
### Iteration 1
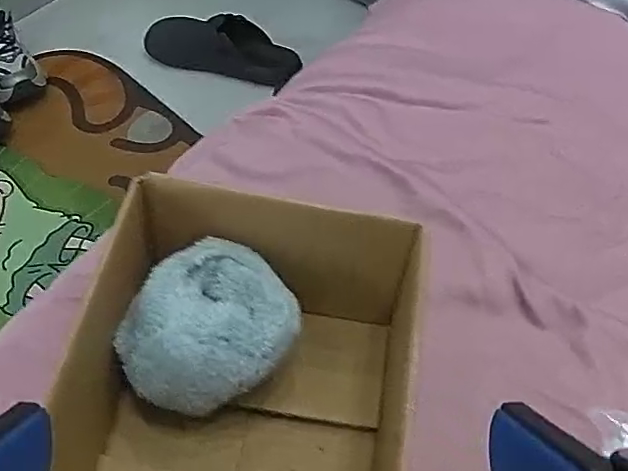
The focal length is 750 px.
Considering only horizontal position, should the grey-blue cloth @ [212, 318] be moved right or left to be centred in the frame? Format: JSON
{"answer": "right"}
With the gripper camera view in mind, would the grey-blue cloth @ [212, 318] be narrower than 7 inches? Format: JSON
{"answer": true}

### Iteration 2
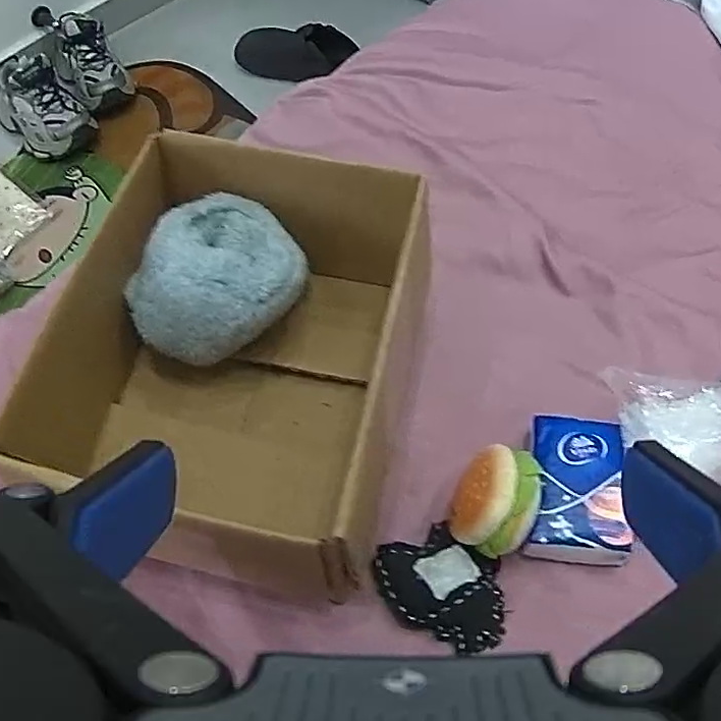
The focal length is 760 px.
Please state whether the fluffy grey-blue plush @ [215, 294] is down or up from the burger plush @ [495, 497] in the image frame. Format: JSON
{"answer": "up"}
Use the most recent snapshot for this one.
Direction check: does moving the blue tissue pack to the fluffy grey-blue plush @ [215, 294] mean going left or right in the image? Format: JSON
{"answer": "left"}
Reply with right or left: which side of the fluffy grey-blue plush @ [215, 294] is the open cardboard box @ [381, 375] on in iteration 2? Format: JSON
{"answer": "right"}
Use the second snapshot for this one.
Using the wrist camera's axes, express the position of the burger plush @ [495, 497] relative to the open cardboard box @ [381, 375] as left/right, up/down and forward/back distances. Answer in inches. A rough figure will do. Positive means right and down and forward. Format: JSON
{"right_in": 2, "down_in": 2, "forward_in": 1}
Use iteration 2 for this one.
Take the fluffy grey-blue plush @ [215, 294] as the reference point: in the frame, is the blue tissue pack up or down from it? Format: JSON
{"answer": "down"}
